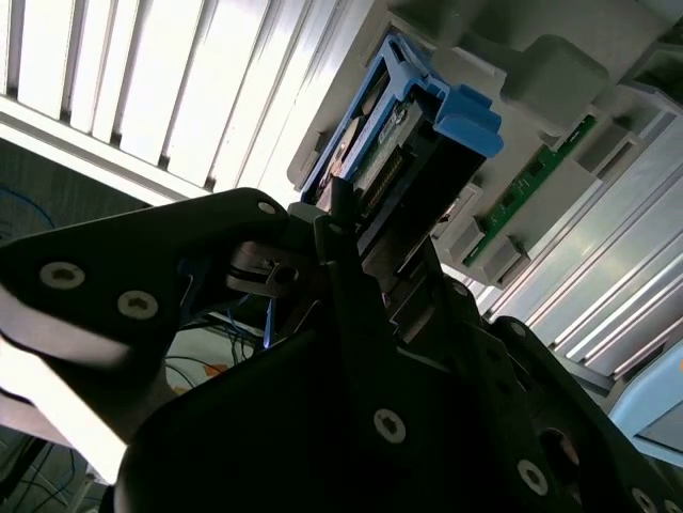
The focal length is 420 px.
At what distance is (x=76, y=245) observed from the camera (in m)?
0.074

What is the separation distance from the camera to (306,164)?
0.318 m

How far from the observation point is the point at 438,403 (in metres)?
0.081

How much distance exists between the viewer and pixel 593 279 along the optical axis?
0.369m

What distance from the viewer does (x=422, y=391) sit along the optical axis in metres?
0.082

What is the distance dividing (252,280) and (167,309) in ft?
0.126

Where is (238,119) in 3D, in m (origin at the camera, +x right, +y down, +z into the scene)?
(-0.076, -0.101, 0.317)

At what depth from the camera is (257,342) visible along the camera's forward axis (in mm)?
1277

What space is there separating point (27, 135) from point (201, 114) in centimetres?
14.5

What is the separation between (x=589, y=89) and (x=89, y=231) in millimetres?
171

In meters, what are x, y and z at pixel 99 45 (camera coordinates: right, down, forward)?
(-0.170, -0.147, 0.295)

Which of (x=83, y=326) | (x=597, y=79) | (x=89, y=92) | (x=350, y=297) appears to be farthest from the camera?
(x=89, y=92)

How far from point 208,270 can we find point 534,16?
0.272 meters

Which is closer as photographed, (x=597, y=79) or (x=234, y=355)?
(x=597, y=79)

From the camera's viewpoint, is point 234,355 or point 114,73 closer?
point 114,73

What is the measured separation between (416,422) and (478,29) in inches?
10.81

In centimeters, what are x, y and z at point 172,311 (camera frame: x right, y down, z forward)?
(-2.8, 1.0, 7.2)

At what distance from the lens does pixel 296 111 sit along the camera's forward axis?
311 mm

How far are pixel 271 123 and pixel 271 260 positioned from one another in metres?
0.234

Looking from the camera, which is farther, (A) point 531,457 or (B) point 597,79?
(B) point 597,79

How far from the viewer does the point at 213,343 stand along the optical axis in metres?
1.366

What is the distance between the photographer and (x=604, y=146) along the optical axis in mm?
288

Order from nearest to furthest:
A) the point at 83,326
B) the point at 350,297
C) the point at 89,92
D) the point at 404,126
the point at 83,326 → the point at 350,297 → the point at 404,126 → the point at 89,92
